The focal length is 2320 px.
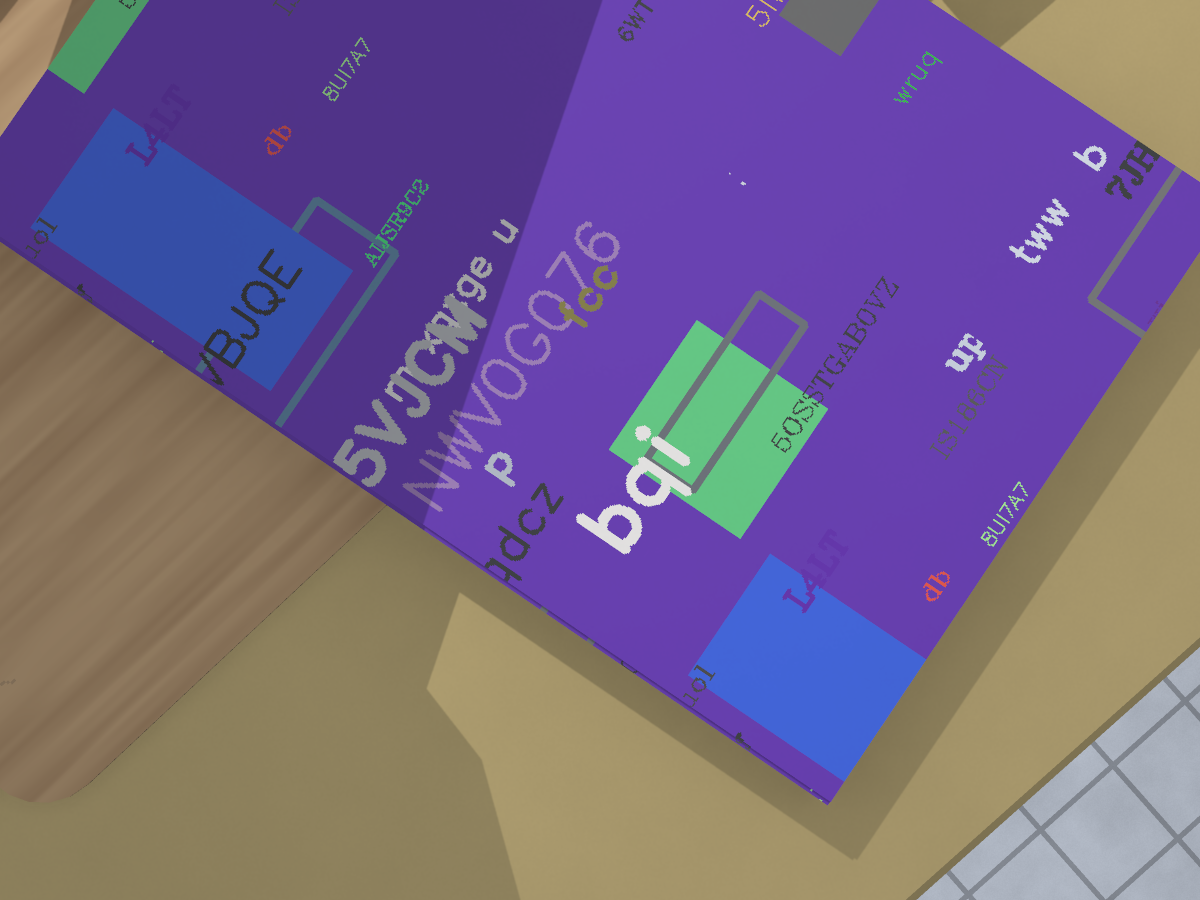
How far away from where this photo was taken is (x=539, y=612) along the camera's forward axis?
1.692 ft

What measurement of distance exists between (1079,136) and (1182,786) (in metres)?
0.977

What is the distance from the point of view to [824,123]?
1.645ft

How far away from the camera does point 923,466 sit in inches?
19.60

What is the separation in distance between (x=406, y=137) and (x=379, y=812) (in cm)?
14.9

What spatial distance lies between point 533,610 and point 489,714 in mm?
25

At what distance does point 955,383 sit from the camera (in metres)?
0.499

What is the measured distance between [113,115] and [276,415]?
0.243 ft

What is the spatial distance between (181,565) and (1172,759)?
3.306 ft

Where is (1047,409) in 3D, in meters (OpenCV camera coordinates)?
(0.096, -0.009, 0.498)

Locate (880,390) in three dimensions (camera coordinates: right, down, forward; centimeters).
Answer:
(6.0, -1.3, 49.9)

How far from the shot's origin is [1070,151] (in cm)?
50.1

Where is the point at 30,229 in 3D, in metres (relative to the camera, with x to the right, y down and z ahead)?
(-0.123, -0.048, 0.500)

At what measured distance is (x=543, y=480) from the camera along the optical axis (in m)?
0.498

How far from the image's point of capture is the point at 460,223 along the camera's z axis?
1.641 feet

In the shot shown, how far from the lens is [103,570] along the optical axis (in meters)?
0.515

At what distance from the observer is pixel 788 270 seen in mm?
500

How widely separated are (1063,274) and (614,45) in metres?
0.109
